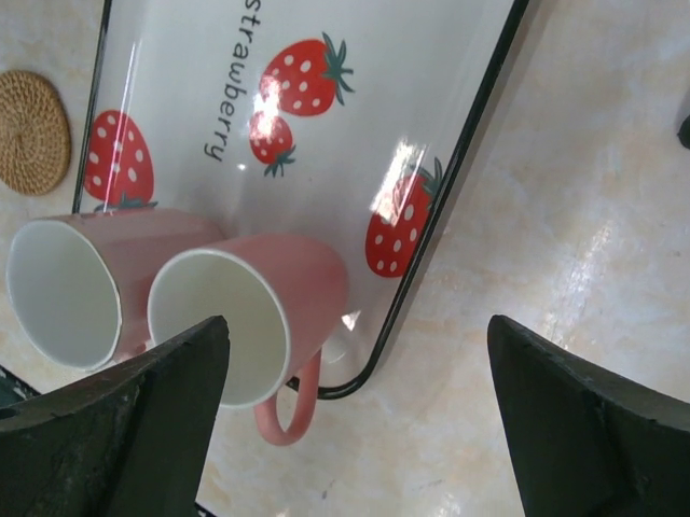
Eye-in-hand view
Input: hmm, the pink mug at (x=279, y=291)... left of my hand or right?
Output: left
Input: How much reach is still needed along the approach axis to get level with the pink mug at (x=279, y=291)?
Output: about 4.7 cm
